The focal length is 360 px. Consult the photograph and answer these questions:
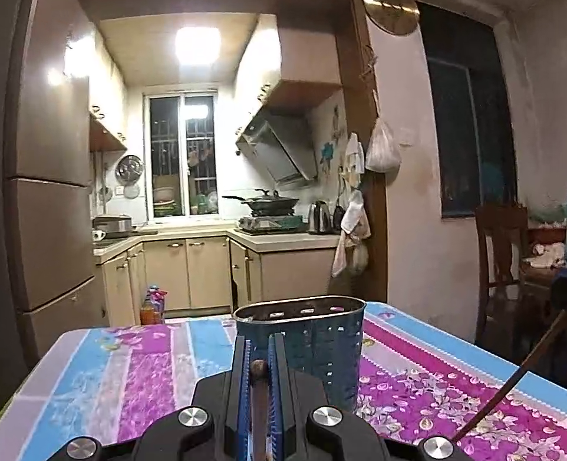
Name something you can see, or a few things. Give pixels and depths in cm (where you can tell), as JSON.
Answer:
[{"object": "floral tablecloth", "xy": [464, 397], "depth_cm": 40.9}, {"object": "blue perforated utensil holder", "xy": [320, 350], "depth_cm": 37.4}, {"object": "dark wooden chopstick", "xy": [256, 444]}]

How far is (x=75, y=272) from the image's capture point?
3.473 ft

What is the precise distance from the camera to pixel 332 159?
2.243 metres

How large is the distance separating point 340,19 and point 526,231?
5.398 feet

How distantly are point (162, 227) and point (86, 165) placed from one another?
2218mm

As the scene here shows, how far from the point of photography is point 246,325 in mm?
365

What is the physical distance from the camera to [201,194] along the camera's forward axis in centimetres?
376.2

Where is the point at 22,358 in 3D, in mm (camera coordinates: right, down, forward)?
(-690, 335, 737)

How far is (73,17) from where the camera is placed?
3.175 feet

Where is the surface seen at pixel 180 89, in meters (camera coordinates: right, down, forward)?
(-1.071, -1.505, 3.547)

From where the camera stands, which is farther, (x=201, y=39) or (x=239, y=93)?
(x=239, y=93)

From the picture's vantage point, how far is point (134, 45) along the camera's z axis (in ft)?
8.019

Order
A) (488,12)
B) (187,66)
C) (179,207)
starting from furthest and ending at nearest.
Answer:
(179,207)
(187,66)
(488,12)

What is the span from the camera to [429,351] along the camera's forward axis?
0.571 meters

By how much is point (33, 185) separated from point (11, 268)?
0.233 m

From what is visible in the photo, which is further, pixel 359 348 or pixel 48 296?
pixel 48 296

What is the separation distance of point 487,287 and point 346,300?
5.916 ft

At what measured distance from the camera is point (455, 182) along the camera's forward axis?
1905 millimetres
